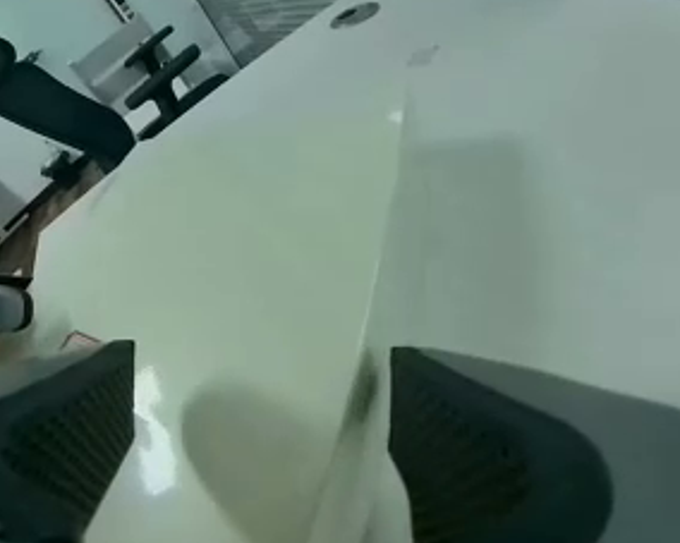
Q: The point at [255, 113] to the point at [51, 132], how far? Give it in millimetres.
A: 803 millimetres
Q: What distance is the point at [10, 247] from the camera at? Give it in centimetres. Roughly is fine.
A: 208 centimetres
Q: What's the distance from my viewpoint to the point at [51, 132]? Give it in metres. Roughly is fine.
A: 0.72 metres
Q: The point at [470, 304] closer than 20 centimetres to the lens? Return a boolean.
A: true
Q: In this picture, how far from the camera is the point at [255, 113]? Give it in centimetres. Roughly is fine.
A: 34 centimetres
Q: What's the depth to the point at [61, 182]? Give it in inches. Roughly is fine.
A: 87 inches
